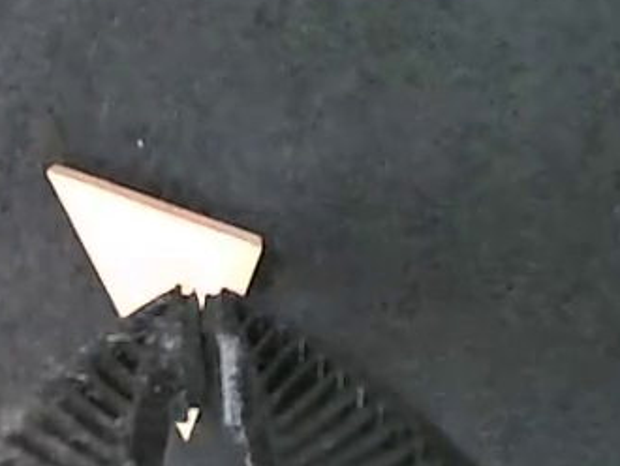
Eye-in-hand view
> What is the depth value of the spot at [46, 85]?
approx. 12.8 cm
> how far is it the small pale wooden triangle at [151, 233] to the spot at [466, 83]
approx. 5.5 cm
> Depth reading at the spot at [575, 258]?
approx. 14.4 cm
